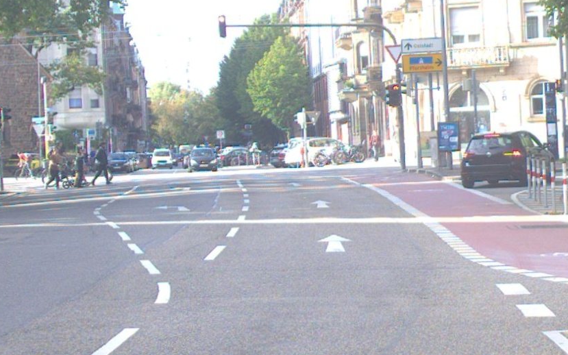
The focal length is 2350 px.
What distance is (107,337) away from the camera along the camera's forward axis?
18.0 metres

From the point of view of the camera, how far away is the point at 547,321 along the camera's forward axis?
18.6 m

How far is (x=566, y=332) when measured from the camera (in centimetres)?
1742

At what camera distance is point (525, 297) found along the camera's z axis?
70.5ft

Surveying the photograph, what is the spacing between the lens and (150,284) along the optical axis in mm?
24141

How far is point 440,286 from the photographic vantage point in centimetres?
2332

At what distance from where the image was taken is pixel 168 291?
23221 mm
